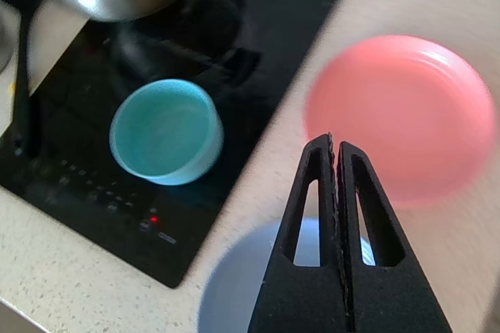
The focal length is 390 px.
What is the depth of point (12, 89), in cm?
53.1
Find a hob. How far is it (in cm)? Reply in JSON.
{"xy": [89, 198], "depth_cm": 46.3}
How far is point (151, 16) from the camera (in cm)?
53.4
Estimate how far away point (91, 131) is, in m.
0.491
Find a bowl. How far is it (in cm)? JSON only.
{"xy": [167, 133], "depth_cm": 46.4}
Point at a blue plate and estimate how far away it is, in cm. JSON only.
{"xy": [232, 300], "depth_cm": 39.6}
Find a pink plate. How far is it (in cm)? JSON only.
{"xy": [399, 114], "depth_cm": 44.5}
